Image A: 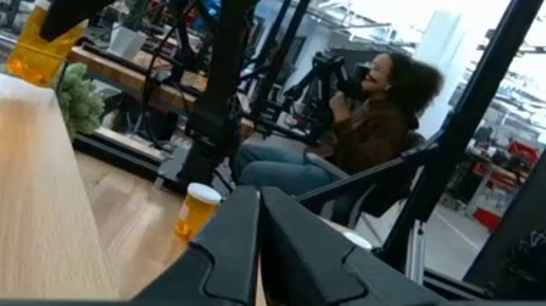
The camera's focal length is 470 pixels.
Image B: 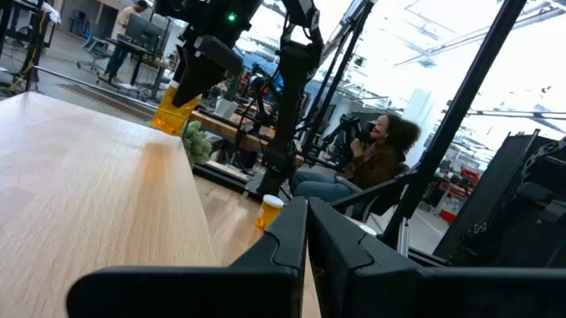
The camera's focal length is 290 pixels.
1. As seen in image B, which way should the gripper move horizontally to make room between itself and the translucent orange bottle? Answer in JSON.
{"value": "right"}
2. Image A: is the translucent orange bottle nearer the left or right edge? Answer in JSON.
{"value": "left"}
